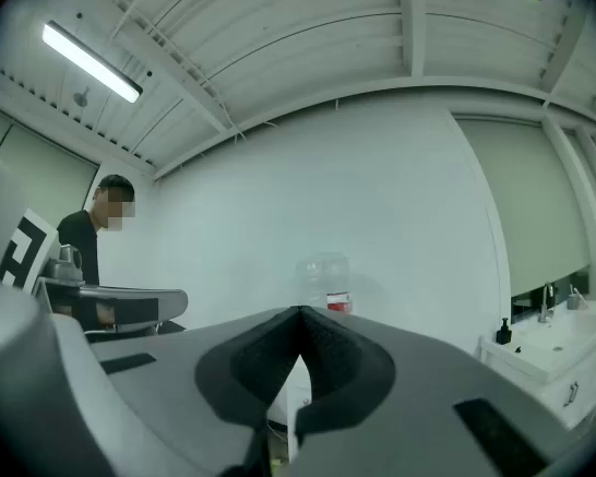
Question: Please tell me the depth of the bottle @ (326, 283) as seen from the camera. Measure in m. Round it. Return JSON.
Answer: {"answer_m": 0.70}

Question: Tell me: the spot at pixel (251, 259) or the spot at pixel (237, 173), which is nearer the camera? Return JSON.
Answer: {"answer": "spot at pixel (251, 259)"}

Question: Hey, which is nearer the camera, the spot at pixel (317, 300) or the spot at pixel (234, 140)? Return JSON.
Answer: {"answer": "spot at pixel (317, 300)"}

